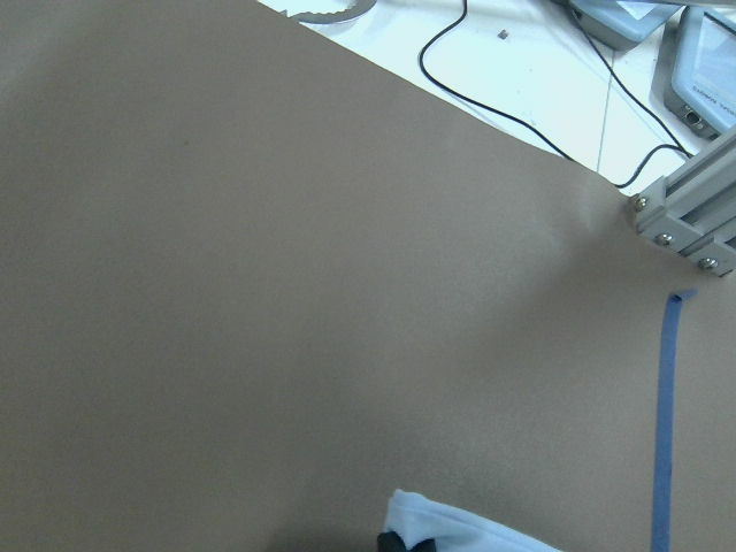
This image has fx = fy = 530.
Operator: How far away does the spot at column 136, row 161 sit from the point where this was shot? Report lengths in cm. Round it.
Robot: 26
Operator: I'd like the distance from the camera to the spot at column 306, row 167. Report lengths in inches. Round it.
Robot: 12
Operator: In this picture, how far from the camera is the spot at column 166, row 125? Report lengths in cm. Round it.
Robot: 28
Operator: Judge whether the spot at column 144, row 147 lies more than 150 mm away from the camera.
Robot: yes
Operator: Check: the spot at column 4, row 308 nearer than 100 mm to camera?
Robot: no
